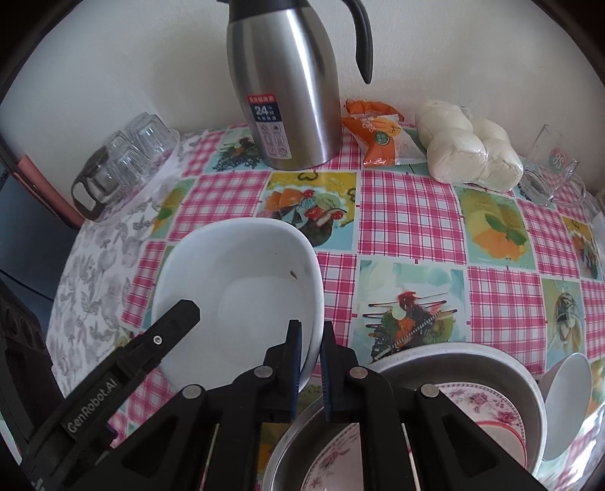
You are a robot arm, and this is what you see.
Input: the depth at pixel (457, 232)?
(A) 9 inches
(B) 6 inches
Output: A
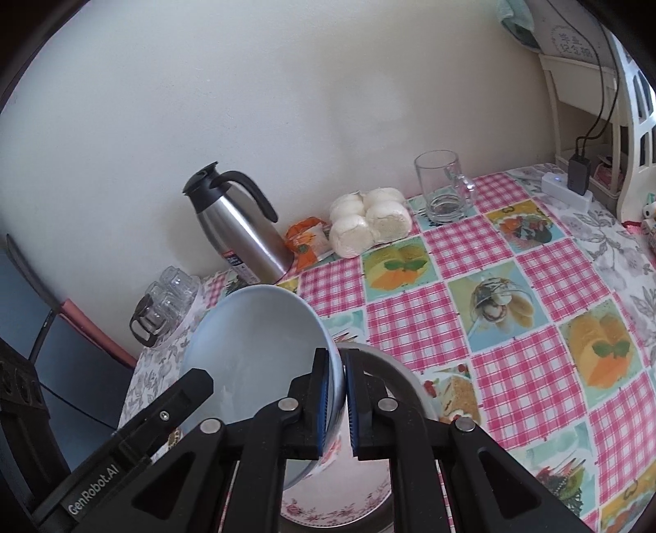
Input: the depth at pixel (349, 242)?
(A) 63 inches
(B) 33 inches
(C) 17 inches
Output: C
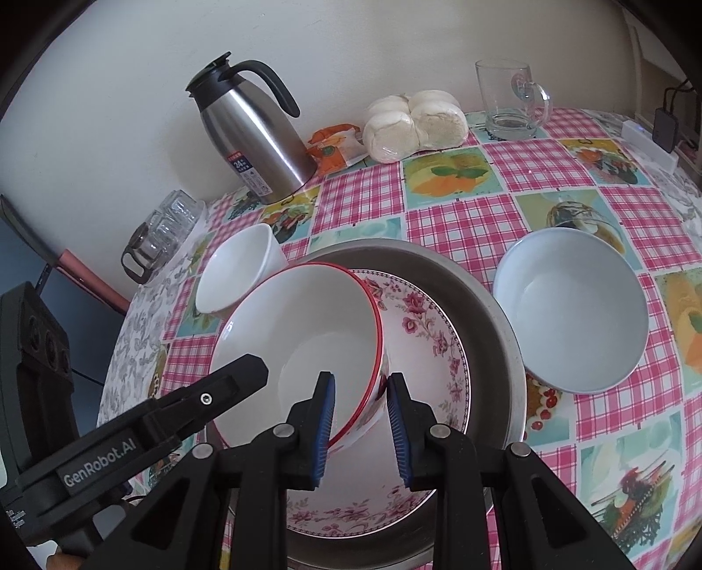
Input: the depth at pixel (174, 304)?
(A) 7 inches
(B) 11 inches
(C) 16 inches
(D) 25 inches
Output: C
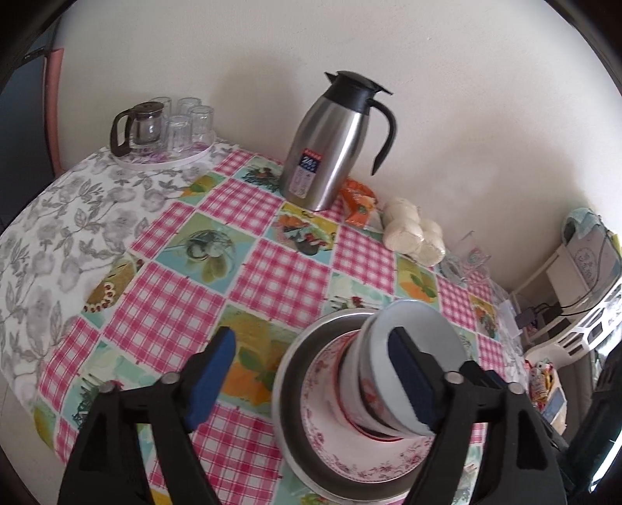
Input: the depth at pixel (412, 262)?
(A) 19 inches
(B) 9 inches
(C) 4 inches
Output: A
